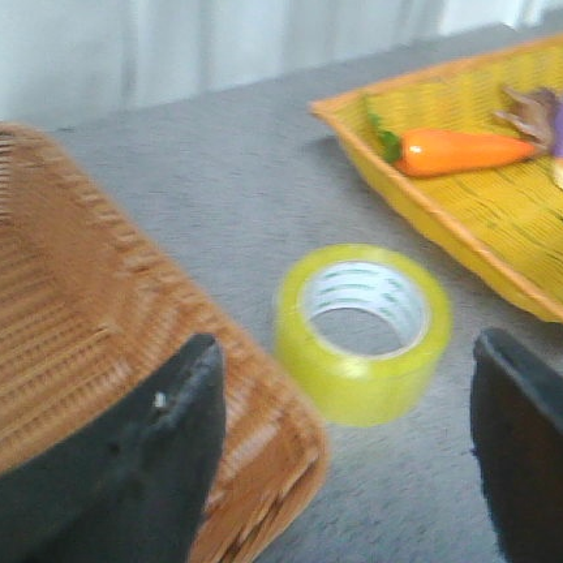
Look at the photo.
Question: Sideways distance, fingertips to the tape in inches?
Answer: Should be 0.6 inches right.

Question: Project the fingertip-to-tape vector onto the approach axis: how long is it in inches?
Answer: That'd be 11.9 inches.

